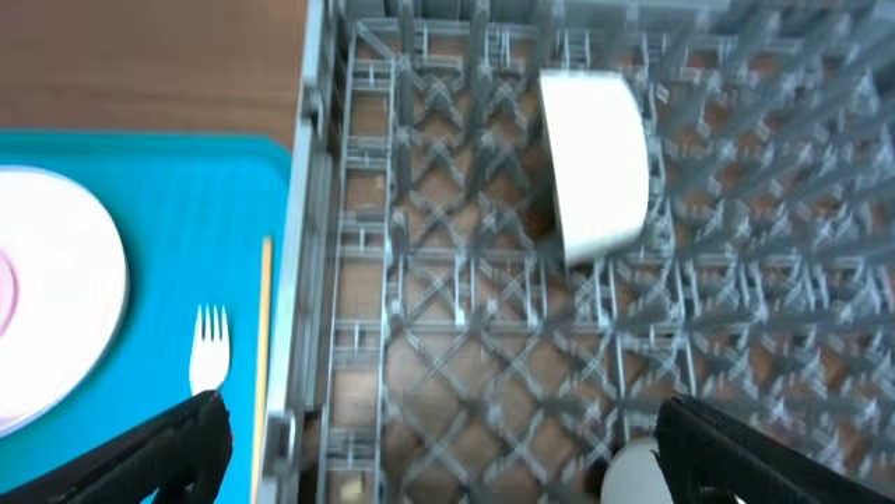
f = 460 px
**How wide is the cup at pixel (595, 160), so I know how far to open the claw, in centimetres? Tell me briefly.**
In reality, the cup at pixel (595, 160) is 5.0cm wide.

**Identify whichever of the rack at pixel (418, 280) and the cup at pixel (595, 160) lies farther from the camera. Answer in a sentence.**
Seen from the camera, of the rack at pixel (418, 280) and the cup at pixel (595, 160) the further one is the rack.

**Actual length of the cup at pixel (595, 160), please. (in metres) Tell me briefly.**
The length of the cup at pixel (595, 160) is about 0.101m.

